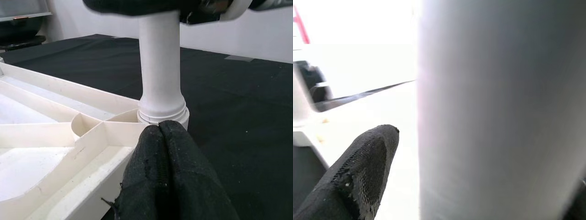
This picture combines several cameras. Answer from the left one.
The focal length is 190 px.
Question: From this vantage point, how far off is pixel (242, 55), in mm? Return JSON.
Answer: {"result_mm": 524}

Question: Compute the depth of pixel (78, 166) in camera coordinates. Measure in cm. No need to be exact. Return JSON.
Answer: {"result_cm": 17}

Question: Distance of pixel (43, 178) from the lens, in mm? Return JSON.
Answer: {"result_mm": 142}

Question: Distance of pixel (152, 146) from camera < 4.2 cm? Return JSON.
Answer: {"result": false}

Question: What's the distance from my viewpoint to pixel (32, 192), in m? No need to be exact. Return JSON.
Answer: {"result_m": 0.14}

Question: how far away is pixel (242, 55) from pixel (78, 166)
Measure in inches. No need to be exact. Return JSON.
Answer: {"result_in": 21}

